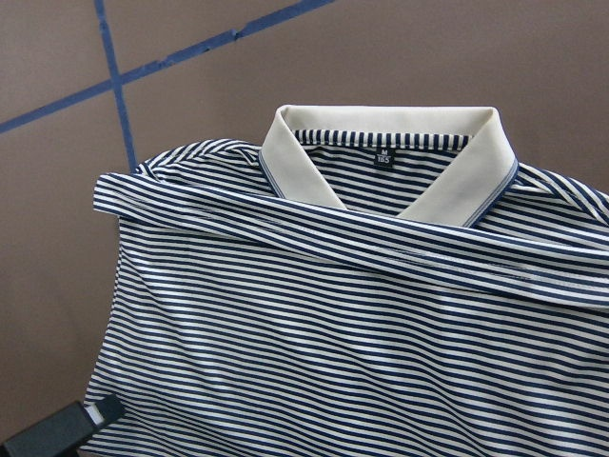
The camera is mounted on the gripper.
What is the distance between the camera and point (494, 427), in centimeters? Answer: Approx. 25.7cm
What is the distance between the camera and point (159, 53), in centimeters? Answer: Approx. 38.3cm
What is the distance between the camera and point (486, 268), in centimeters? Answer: Approx. 25.4cm
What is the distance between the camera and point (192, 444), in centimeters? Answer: Approx. 34.4cm
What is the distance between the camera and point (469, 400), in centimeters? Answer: Approx. 26.1cm
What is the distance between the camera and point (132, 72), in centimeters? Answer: Approx. 39.3cm
